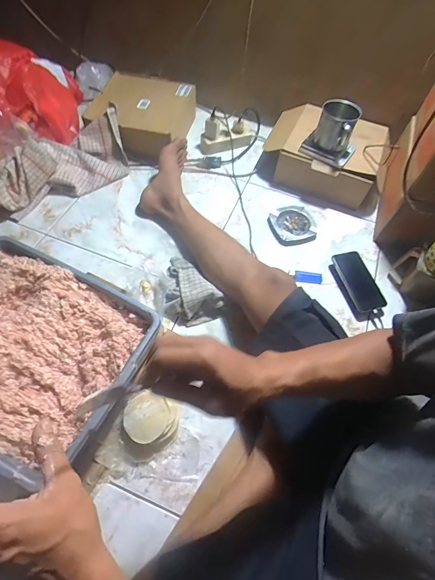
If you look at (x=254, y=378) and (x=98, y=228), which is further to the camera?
(x=98, y=228)

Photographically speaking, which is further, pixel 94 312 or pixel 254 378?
pixel 94 312

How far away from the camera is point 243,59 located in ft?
3.094

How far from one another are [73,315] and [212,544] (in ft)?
1.323

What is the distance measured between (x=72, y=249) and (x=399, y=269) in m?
0.799

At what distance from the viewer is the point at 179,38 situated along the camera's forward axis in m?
0.986

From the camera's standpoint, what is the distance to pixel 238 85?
1.124 m

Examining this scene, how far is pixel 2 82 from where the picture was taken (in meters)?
0.858

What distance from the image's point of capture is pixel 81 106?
97.4cm

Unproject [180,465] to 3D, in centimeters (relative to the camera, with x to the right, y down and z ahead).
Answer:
(-6.5, 30.7, 55.1)

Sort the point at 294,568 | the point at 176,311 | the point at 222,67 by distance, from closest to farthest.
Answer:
the point at 294,568, the point at 176,311, the point at 222,67

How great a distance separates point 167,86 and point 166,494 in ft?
3.427

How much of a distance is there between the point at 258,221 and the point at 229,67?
56.8 centimetres

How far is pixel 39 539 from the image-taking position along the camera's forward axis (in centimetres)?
23.3

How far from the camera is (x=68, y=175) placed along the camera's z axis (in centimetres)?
85.5

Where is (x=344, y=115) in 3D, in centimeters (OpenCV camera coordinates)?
(30.3, -41.7, 75.2)

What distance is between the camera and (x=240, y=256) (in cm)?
68.6

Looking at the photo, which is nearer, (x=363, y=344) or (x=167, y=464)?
(x=363, y=344)

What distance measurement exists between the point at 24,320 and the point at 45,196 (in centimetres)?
45.9

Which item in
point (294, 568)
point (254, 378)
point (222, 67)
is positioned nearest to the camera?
point (254, 378)

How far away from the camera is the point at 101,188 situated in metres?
0.854

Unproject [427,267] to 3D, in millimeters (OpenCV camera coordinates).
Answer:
(452, -48, 676)

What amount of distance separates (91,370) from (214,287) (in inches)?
11.35
